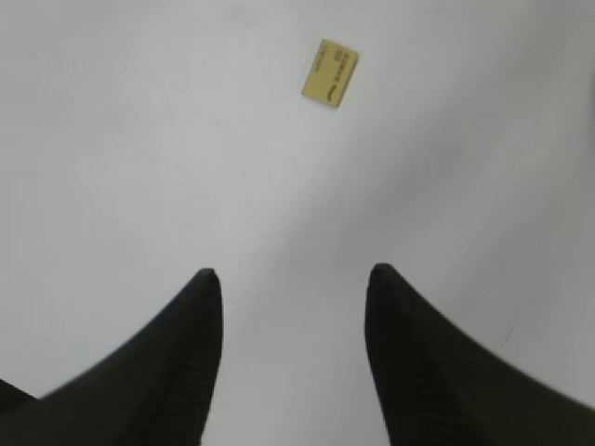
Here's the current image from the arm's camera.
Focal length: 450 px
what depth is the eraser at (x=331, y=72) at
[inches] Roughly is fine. 10 in.
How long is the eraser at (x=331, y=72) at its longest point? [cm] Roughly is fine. 3 cm.
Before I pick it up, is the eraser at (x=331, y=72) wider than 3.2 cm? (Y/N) N.
